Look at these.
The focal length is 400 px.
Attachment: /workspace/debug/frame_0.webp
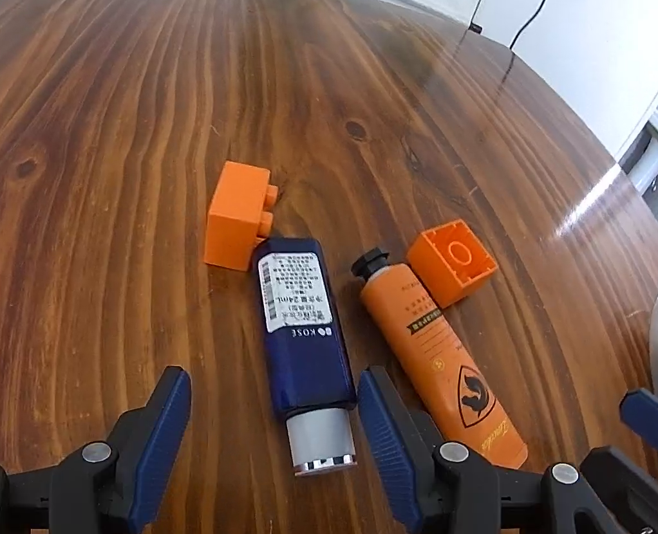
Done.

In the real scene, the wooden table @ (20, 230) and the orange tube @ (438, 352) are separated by 0.187 m, point to point.
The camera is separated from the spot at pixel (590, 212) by 0.313 m.
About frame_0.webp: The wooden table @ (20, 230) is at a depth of 0.139 m.
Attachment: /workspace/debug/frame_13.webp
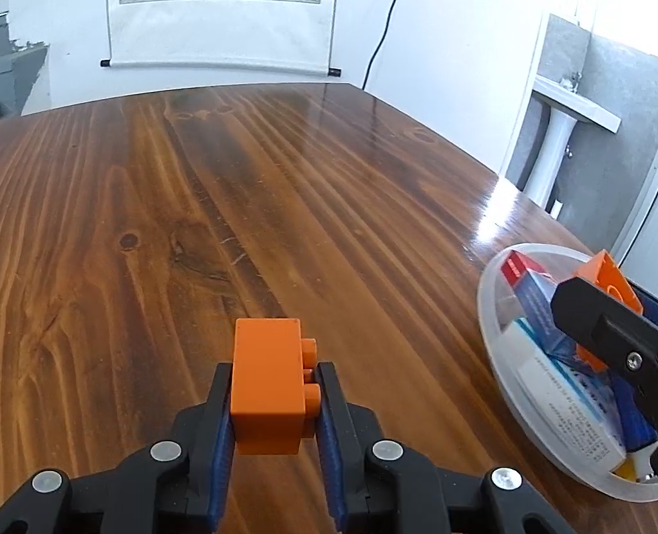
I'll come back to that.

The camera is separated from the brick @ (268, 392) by 0.097 m.
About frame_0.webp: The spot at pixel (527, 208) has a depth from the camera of 0.269 m.
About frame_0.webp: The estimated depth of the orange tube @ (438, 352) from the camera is 0.144 m.
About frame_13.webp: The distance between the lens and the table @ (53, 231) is 0.271 m.
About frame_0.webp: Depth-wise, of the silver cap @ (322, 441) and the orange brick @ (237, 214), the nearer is the silver cap.
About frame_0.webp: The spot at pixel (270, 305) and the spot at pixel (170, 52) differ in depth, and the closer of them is the spot at pixel (270, 305).
